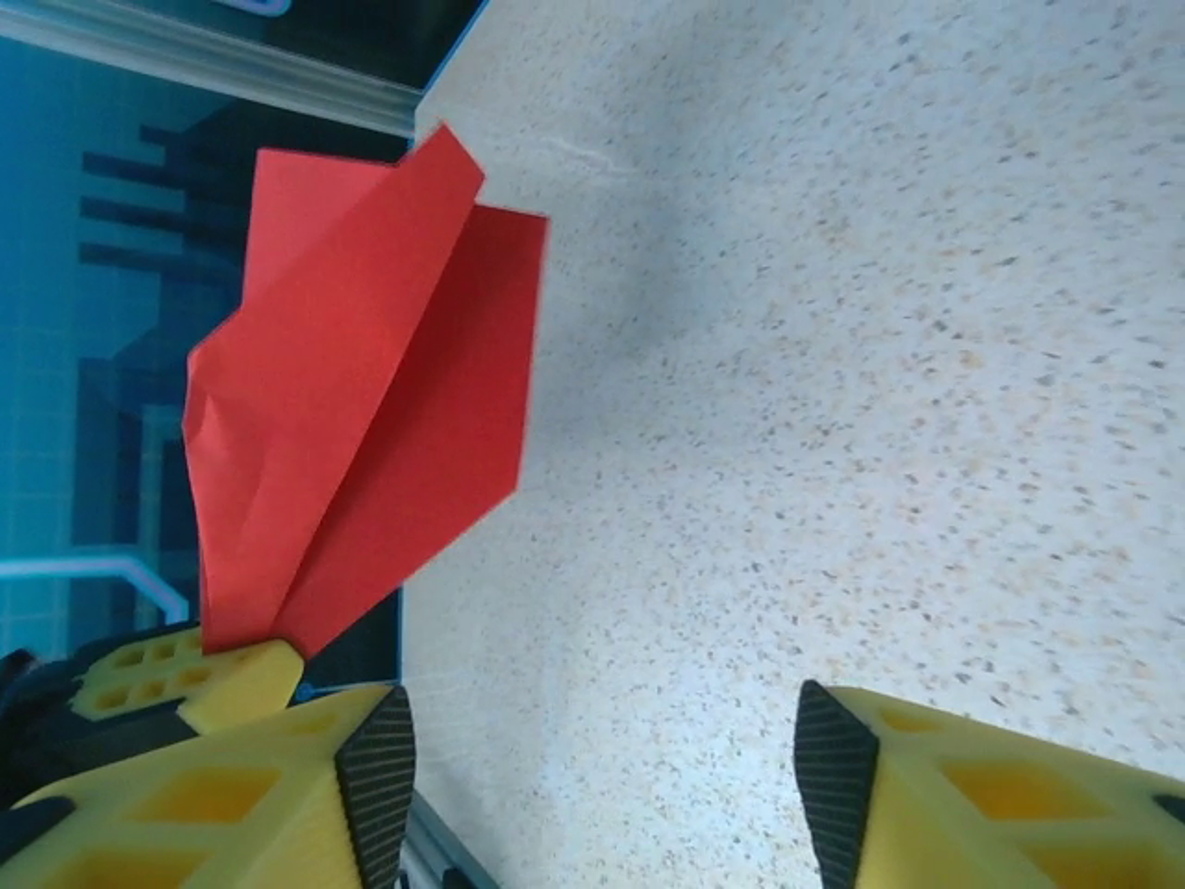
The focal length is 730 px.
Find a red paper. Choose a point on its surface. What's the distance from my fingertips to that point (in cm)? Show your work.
Where the fingertips would meet: at (606, 721), depth ≈ 9.3 cm
Red paper: at (356, 406), depth ≈ 21.3 cm
Ahead = object depth − fingertip depth = 21.3 − 9.3 = 12.0 cm
Right of the fingertips ≈ -7.2 cm
Down from the fingertips ≈ -4.8 cm
Straight-line distance = √(ahead² + right² + down²) = √(12.0² + (-7.2)² + (-4.8)²) = 14.8 cm
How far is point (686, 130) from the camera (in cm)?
36.3
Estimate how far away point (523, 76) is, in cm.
53.8
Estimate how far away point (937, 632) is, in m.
0.24
